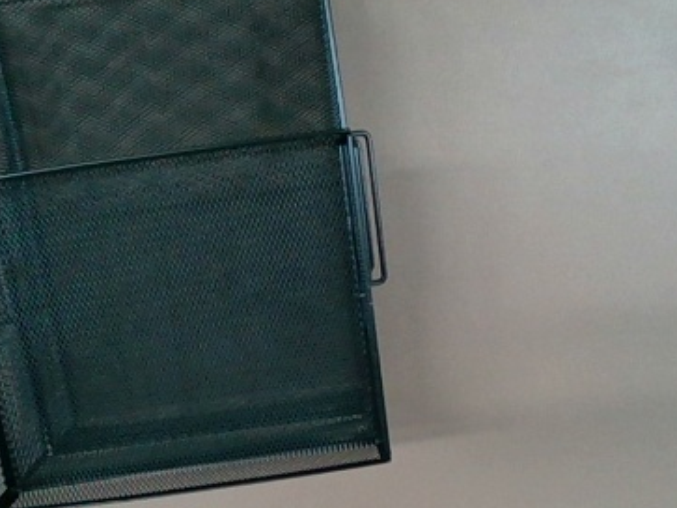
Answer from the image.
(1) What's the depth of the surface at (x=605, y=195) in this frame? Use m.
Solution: Approx. 0.577 meters.
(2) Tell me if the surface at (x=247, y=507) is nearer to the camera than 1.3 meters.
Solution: Yes.
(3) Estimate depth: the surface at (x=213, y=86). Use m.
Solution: Approx. 0.554 meters.
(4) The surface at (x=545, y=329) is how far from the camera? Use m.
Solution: Approx. 0.585 meters.
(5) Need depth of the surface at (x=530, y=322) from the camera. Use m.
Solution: Approx. 0.583 meters.
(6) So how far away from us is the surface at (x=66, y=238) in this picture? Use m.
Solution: Approx. 0.510 meters.
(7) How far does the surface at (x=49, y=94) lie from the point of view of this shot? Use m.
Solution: Approx. 0.546 meters.
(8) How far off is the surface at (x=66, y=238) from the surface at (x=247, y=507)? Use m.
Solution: Approx. 0.262 meters.
